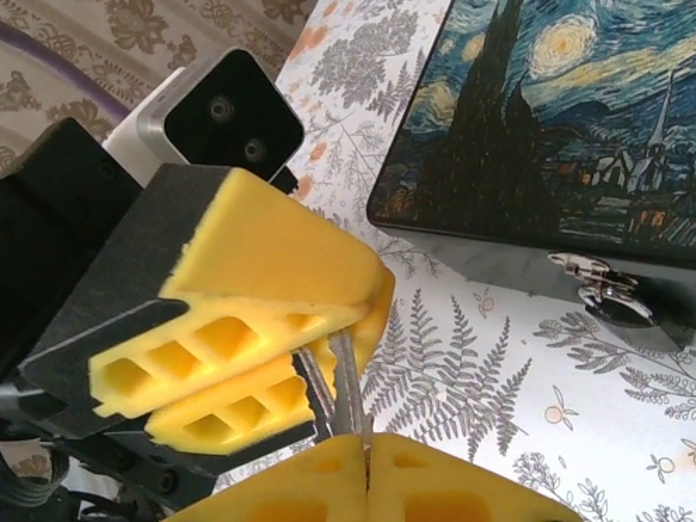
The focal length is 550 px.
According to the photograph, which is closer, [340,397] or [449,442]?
[340,397]

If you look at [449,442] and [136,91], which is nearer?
[449,442]

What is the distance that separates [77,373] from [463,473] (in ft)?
0.249

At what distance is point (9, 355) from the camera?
0.128 m

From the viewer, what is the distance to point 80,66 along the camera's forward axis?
62.5 cm

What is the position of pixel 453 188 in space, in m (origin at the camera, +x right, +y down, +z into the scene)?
(0.047, -0.032, 0.241)

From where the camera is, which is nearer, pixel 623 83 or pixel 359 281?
pixel 359 281

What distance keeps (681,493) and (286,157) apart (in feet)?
0.648

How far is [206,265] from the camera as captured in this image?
100 mm

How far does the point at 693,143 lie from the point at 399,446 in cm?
14.7

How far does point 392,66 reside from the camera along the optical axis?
0.485 meters

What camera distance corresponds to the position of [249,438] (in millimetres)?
127

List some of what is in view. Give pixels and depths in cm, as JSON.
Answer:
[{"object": "small silvery padlock", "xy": [608, 298], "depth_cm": 20.6}, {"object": "thin metal key", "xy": [345, 393], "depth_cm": 11.0}, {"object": "starry-night lid", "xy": [608, 98], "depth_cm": 19.9}]

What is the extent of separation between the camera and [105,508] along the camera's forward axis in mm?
456

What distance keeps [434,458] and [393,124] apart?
0.395 metres

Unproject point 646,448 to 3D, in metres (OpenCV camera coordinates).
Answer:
(0.123, 0.078, 0.224)

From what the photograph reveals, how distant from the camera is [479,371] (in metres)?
0.298

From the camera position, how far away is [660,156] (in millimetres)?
175
